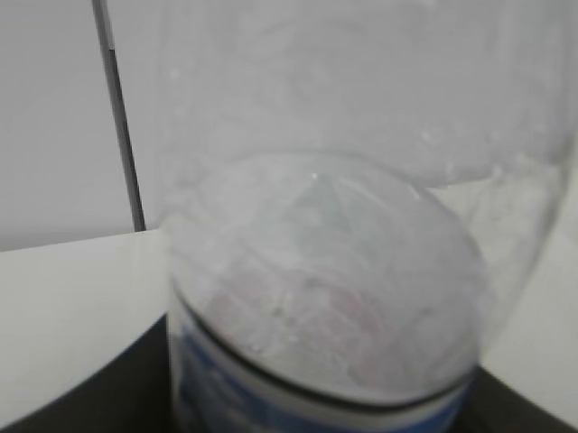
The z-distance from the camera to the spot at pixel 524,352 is 26.8 centimetres.
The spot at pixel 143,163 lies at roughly 33.6 centimetres from the camera.
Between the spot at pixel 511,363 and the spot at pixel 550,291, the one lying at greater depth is the spot at pixel 550,291.
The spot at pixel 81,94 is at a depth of 29.8 centimetres.
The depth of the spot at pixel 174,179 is 33.6 centimetres.
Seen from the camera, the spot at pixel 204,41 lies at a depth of 29.7 centimetres.
